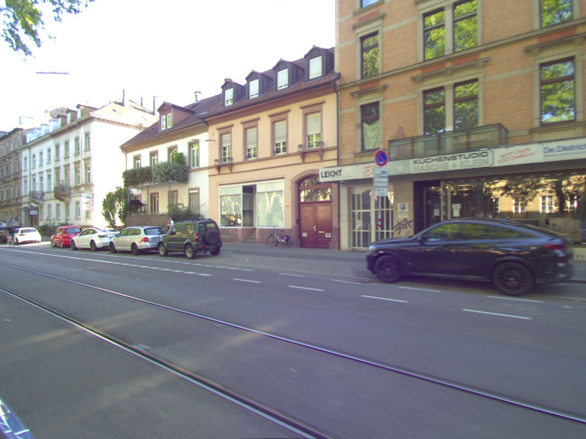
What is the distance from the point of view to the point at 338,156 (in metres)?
18.5

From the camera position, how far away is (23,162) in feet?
166

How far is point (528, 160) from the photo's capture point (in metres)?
12.0

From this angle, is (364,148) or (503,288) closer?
(503,288)

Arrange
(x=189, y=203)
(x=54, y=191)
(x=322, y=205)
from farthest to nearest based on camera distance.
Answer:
1. (x=54, y=191)
2. (x=189, y=203)
3. (x=322, y=205)

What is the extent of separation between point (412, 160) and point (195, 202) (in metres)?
16.7

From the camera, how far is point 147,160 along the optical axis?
2999cm

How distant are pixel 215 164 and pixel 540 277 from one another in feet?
66.0

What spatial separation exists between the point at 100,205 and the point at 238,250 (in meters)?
23.6

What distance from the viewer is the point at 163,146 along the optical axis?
93.3 feet

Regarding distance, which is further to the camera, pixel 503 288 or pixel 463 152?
pixel 463 152

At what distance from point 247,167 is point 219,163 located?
2.53 meters

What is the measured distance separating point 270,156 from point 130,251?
9.18 meters

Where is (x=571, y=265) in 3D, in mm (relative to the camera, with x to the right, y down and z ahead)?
(5728, 915, 7708)

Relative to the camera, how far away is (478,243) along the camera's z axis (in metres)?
8.71

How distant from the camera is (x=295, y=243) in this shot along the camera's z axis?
66.2 feet

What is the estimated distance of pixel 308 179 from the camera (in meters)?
20.0

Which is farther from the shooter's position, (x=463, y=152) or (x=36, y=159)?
(x=36, y=159)

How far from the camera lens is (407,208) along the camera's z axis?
16292mm

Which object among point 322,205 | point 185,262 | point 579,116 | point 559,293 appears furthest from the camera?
point 322,205

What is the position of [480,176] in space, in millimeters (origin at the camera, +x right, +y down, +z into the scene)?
(7348, -1622, 14536)

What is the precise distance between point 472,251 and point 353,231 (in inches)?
401

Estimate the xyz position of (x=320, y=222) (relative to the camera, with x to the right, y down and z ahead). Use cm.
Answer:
(147, 14, 1952)
